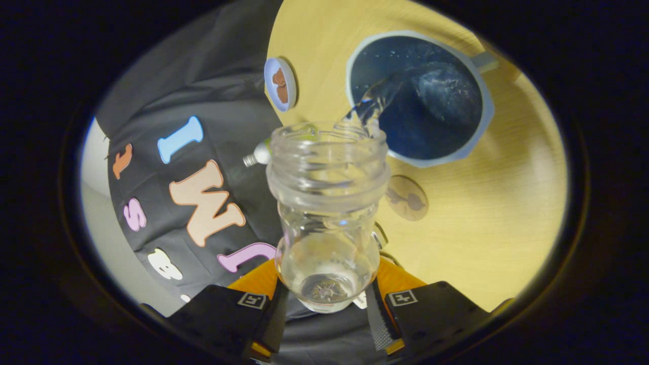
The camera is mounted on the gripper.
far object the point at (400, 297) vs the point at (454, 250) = point at (454, 250)
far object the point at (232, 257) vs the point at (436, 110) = point at (232, 257)
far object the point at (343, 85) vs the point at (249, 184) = point at (249, 184)
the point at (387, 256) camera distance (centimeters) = 42.1
